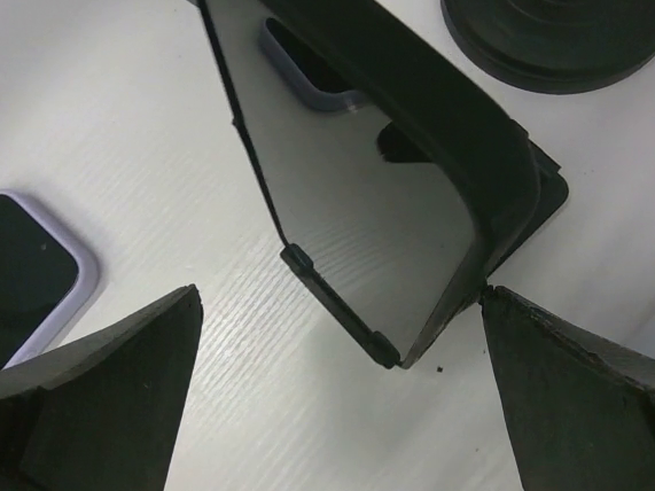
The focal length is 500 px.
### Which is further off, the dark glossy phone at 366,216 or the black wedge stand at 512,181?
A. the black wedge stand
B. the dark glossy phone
B

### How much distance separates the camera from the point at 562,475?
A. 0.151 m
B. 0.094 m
B

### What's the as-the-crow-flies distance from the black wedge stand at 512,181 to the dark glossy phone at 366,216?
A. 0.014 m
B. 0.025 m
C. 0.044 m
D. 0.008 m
C

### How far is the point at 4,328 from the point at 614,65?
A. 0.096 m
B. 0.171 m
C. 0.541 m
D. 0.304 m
D

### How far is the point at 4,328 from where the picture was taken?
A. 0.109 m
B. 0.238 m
B

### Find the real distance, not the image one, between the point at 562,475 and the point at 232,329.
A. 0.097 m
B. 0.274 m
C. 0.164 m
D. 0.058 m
C

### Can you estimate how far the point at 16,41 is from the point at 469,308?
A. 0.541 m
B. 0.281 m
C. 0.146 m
B

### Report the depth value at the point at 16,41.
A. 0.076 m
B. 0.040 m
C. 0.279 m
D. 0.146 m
C

